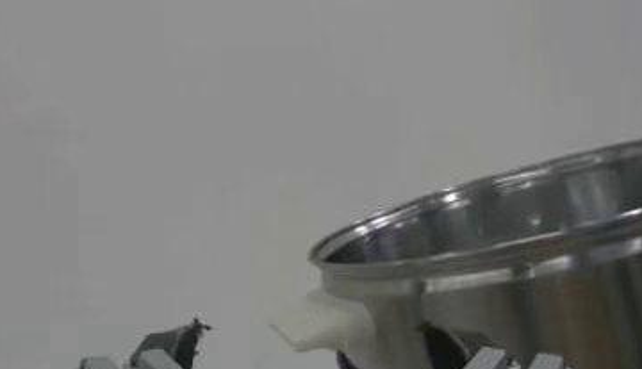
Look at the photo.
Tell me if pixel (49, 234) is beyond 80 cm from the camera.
no
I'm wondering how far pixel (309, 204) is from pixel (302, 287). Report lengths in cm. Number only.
10.4
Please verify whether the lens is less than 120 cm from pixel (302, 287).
yes
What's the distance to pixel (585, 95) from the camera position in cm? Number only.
76.7
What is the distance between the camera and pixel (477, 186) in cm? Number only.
51.1
